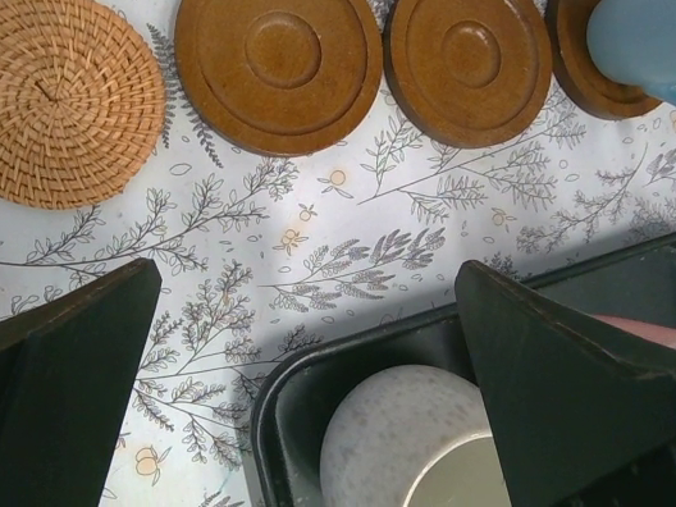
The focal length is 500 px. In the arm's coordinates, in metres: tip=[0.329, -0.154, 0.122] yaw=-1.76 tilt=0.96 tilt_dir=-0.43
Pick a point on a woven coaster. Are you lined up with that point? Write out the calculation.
Woven coaster: at (46, 87)
Going straight down, the gripper lands at: (237, 251)
Gap right in the image: about -0.090 m
Gap up in the image: about 0.074 m
Image right, in the arm's axes = (cos(yaw), sin(yaw)) = (cos(-1.76), sin(-1.76)) = (-0.188, -0.982)
Image up, in the arm's axes = (-sin(yaw), cos(yaw)) = (0.982, -0.188)
Move = gap right * image right + gap up * image up = -0.090 * (-0.188, -0.982) + 0.074 * (0.982, -0.188) = (0.090, 0.074) m
Goal = tip + move = (0.329, -0.154) + (0.090, 0.074) = (0.419, -0.080) m
Length of the move = sqrt(0.090^2 + 0.074^2) = 0.117 m
Lined up (within 0.02 m)? 0.117 >= 0.02, so no
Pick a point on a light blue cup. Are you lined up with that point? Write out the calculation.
Light blue cup: at (657, 27)
Going straight down, the gripper lands at: (237, 251)
Gap right in the image: about 0.216 m
Gap up in the image: about 0.122 m
Image right, in the arm's axes = (cos(yaw), sin(yaw)) = (cos(-1.76), sin(-1.76)) = (-0.188, -0.982)
Image up, in the arm's axes = (-sin(yaw), cos(yaw)) = (0.982, -0.188)
Move = gap right * image right + gap up * image up = 0.216 * (-0.188, -0.982) + 0.122 * (0.982, -0.188) = (0.079, -0.235) m
Goal = tip + move = (0.329, -0.154) + (0.079, -0.235) = (0.408, -0.389) m
Length of the move = sqrt(0.079^2 + (-0.235)^2) = 0.248 m
Lined up (within 0.02 m)? 0.248 >= 0.02, so no
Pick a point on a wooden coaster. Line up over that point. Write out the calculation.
Wooden coaster: at (279, 58)
Going straight down, the gripper lands at: (237, 251)
Gap right in the image: about 0.018 m
Gap up in the image: about 0.100 m
Image right, in the arm's axes = (cos(yaw), sin(yaw)) = (cos(-1.76), sin(-1.76)) = (-0.188, -0.982)
Image up, in the arm's axes = (-sin(yaw), cos(yaw)) = (0.982, -0.188)
Move = gap right * image right + gap up * image up = 0.018 * (-0.188, -0.982) + 0.100 * (0.982, -0.188) = (0.095, -0.036) m
Goal = tip + move = (0.329, -0.154) + (0.095, -0.036) = (0.424, -0.190) m
Length of the move = sqrt(0.095^2 + (-0.036)^2) = 0.102 m
Lined up before moving (within 0.02 m)? 0.102 >= 0.02, so no
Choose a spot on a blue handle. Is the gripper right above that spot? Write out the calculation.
Blue handle: at (668, 94)
Going straight down, the gripper lands at: (237, 251)
Gap right in the image: about 0.252 m
Gap up in the image: about 0.094 m
Image right, in the arm's axes = (cos(yaw), sin(yaw)) = (cos(-1.76), sin(-1.76)) = (-0.188, -0.982)
Image up, in the arm's axes = (-sin(yaw), cos(yaw)) = (0.982, -0.188)
Move = gap right * image right + gap up * image up = 0.252 * (-0.188, -0.982) + 0.094 * (0.982, -0.188) = (0.045, -0.265) m
Goal = tip + move = (0.329, -0.154) + (0.045, -0.265) = (0.374, -0.419) m
Length of the move = sqrt(0.045^2 + (-0.265)^2) = 0.269 m
Lined up (within 0.02 m)? 0.269 >= 0.02, so no
